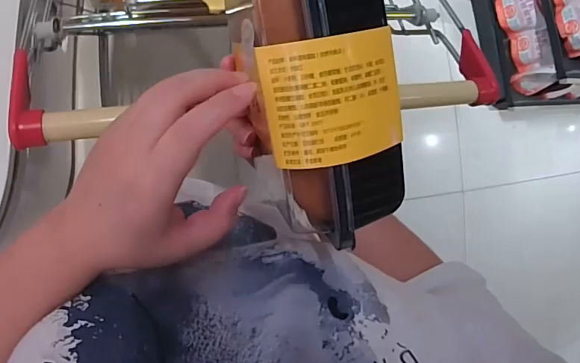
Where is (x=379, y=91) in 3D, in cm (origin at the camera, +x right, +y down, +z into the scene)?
(4.5, -4.4, 22.3)

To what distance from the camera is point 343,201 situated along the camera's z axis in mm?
233

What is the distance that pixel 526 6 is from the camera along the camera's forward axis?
1.426 m

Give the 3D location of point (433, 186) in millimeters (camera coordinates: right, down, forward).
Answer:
(516, 26, 1606)

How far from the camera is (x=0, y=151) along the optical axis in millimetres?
580

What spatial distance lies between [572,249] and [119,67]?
1940 millimetres

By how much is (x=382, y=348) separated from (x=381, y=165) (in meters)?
0.103

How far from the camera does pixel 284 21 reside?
216 millimetres

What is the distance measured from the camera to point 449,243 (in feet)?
5.281

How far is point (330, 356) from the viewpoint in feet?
0.764

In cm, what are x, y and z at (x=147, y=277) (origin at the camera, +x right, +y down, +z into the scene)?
(-8.5, 6.0, 26.6)

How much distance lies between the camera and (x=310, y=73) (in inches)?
8.25

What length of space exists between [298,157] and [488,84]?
35.4cm

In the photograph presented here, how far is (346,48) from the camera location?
0.686 ft

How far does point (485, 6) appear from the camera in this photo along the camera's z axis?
154.7 centimetres
